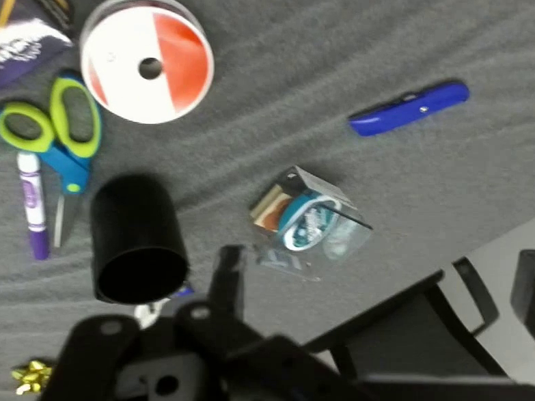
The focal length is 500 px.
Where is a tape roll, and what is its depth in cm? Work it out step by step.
Pixel: (145, 47)
Opposite edges: (80, 58), (213, 58)
Span in pixels = 213 - 80 = 133 px
Actual span ≈ 10.0 cm
Distance from the camera = focal length * actual span / span in pixels = 500 * 10.0 / 133 = 37.6 cm
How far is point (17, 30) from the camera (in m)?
0.322
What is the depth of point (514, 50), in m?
0.547
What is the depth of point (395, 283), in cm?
83.1
